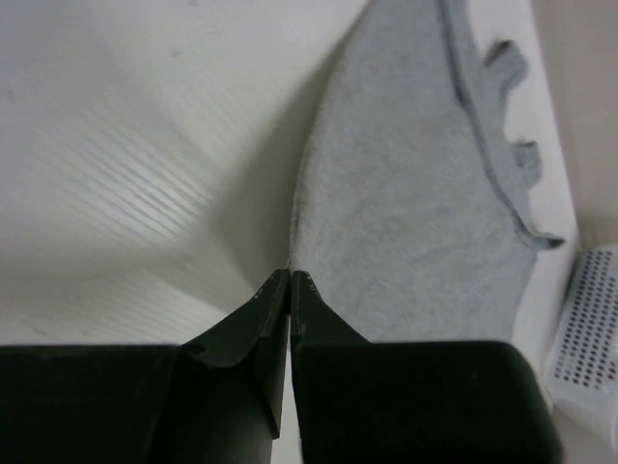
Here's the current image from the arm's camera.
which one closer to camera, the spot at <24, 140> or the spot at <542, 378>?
The spot at <24, 140>
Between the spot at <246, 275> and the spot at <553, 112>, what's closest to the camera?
The spot at <246, 275>
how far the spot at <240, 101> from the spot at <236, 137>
1.7 centimetres
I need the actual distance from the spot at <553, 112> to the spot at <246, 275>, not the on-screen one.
52.2 centimetres
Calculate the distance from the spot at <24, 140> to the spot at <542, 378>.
76.3 centimetres
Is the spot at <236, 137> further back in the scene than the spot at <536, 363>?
No
